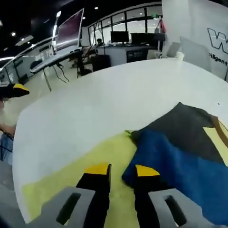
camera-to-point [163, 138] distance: 12.5 centimetres
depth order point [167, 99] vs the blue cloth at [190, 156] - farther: Point [167, 99]
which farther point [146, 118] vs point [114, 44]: Point [114, 44]
